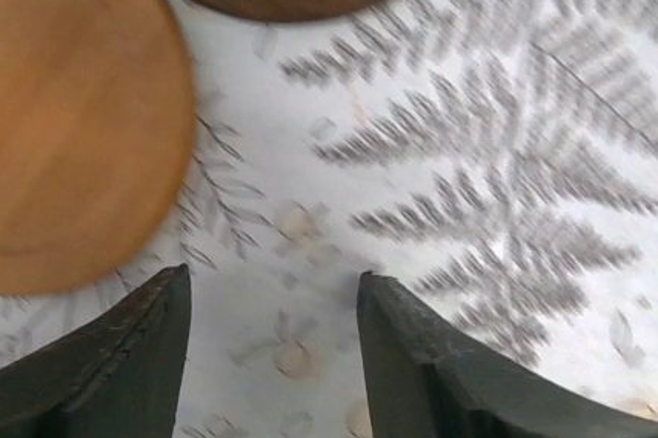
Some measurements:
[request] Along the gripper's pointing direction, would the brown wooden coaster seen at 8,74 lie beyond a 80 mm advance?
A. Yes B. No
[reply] B. No
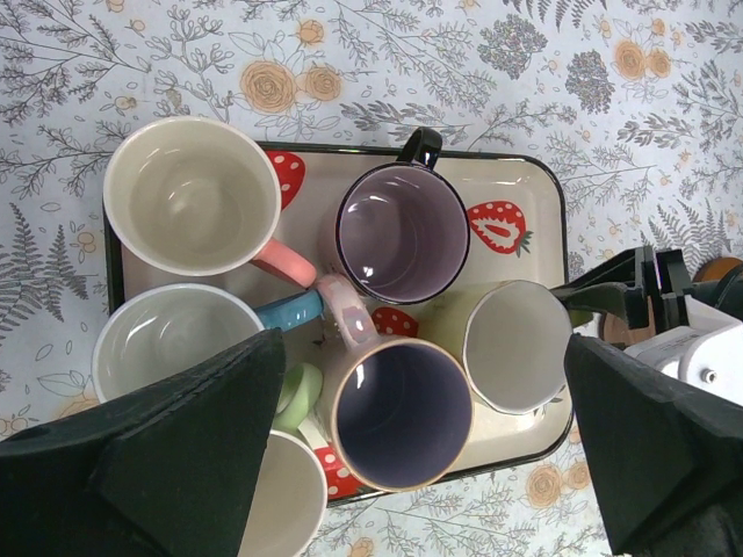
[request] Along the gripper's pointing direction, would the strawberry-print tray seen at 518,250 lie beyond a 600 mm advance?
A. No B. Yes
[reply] A. No
